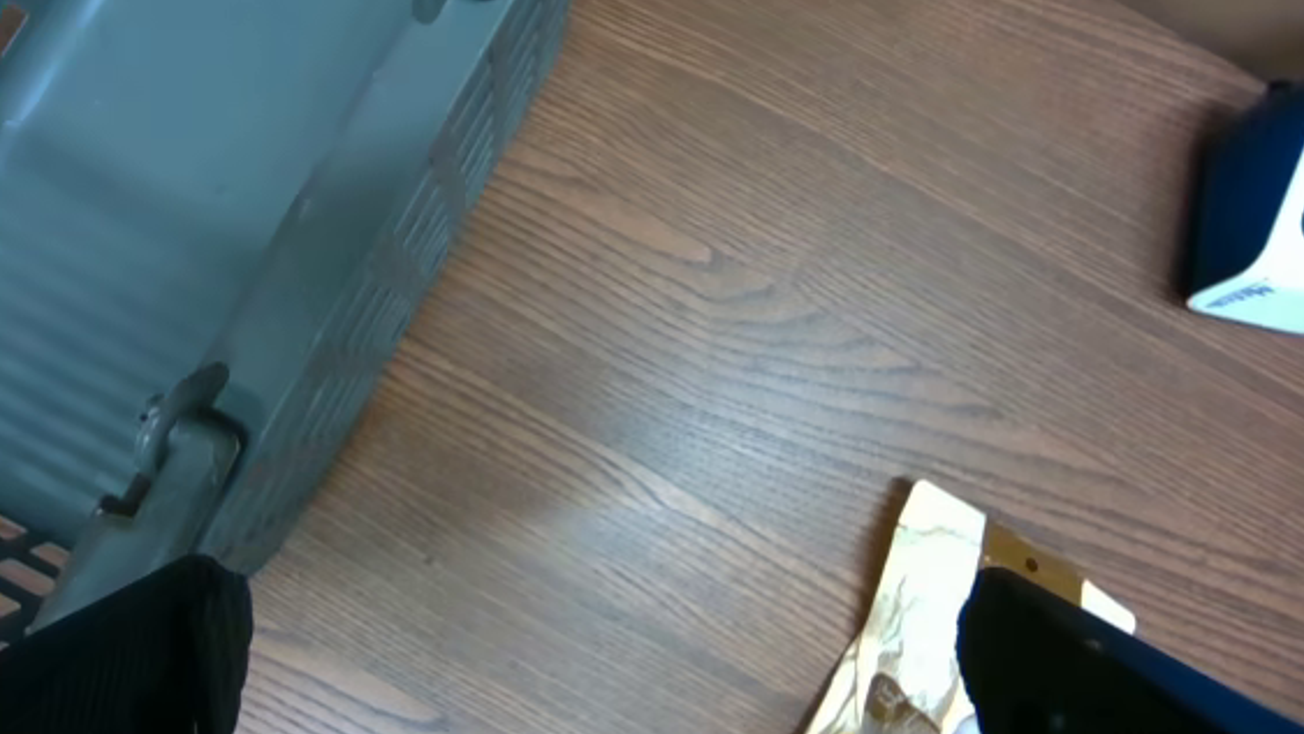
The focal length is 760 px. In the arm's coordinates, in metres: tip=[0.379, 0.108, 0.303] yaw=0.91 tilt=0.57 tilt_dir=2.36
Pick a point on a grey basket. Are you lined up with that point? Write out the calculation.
Grey basket: at (158, 218)
Where the gripper would land: (548, 458)
Gap right in the picture ≈ -0.205 m
Gap up in the picture ≈ 0.122 m
Picture right, in the arm's axes = (cos(yaw), sin(yaw)) = (cos(0.91), sin(0.91)) = (0.614, 0.790)
Picture up, in the arm's axes = (-sin(yaw), cos(yaw)) = (-0.790, 0.614)
Move = gap right × picture right + gap up × picture up = -0.205 × (0.614, 0.790) + 0.122 × (-0.790, 0.614) = (-0.222, -0.087) m
Target = tip + move = (0.379, 0.108) + (-0.222, -0.087) = (0.157, 0.021) m
Distance to move = √((-0.222)² + (-0.087)²) = 0.238 m
Lined up (within 0.02 m)? 0.238 ≥ 0.02, so no
